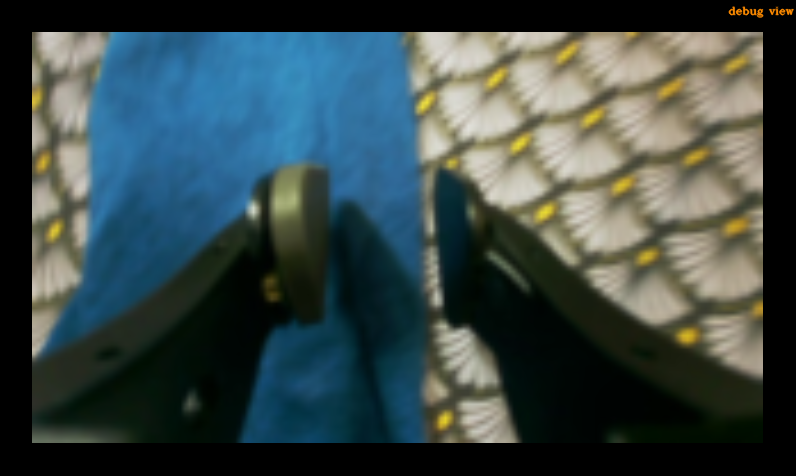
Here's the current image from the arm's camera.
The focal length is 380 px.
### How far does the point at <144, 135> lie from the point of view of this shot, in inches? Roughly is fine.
5 inches

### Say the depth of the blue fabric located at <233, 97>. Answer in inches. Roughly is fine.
5 inches

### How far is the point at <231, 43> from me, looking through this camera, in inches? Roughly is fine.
6 inches

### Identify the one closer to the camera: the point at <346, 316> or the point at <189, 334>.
the point at <189, 334>

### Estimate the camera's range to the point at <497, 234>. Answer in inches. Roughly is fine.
3 inches

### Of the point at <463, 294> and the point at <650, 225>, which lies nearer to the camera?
the point at <463, 294>

